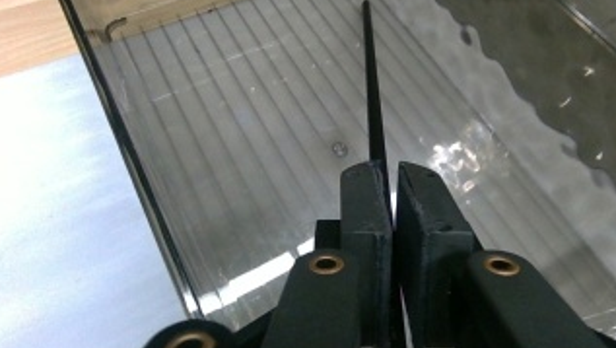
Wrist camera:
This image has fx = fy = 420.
the spot at (358, 8) range from camera:
24 centimeters
the spot at (267, 156) camera distance:
20 centimeters
the spot at (587, 205) depth (from camera):
18 centimeters
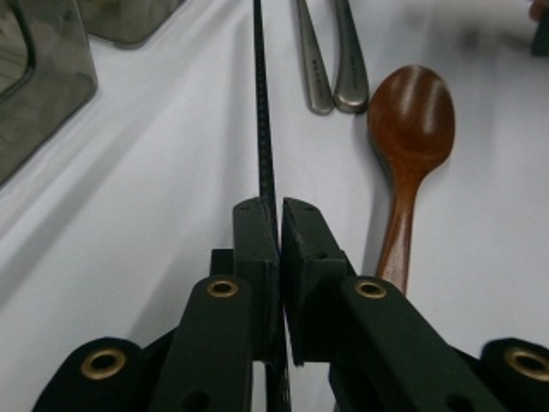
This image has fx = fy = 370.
the spot at (7, 150) range from camera:
13 centimeters
the thin black chopstick seen at (261, 103) camera distance:
16 centimeters
the brown wooden spoon seen at (407, 136) depth (from camera):
17 centimeters
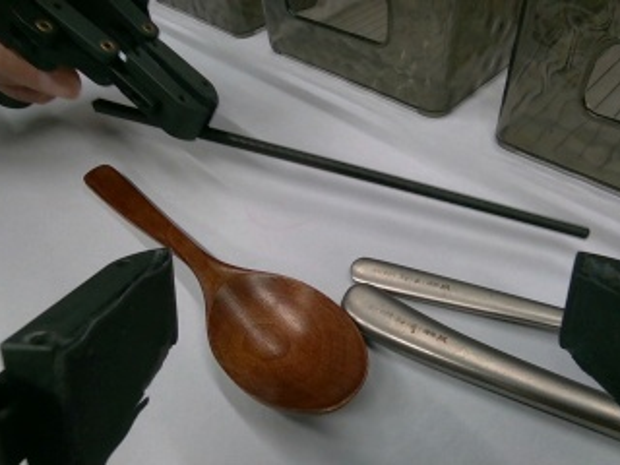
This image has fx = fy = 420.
the thin black chopstick seen at (400, 181) range from camera:
18 centimeters
the spot at (382, 138) camera distance:
22 centimeters
the spot at (469, 214) depth (from camera):
18 centimeters
